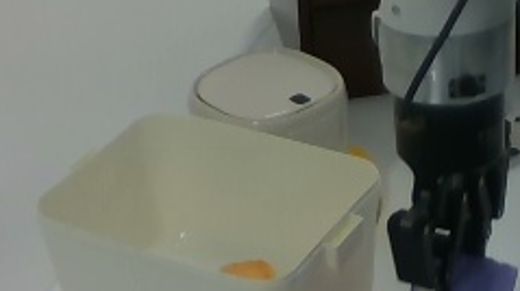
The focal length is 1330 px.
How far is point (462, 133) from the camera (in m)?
0.868
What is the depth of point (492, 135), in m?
0.881
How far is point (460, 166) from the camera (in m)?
0.880
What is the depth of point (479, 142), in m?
0.875
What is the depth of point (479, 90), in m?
0.848
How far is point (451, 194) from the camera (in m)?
0.906
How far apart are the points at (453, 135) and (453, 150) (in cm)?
1.1
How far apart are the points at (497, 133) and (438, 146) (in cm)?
4.3
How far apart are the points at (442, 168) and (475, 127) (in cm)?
3.5
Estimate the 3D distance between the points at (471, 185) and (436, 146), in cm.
6.7
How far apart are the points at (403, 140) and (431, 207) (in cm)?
4.9
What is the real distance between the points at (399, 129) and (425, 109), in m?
0.022
